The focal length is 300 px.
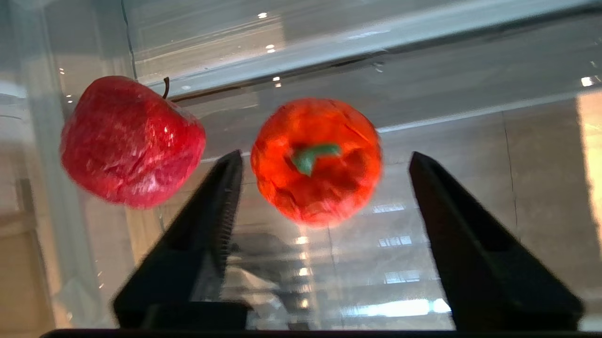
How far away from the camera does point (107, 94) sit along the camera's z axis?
0.17 meters

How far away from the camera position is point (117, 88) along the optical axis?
0.18 meters

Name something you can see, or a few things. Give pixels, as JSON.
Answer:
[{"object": "dull red apple-like fruit", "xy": [131, 140]}, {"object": "green stem", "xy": [307, 161]}]
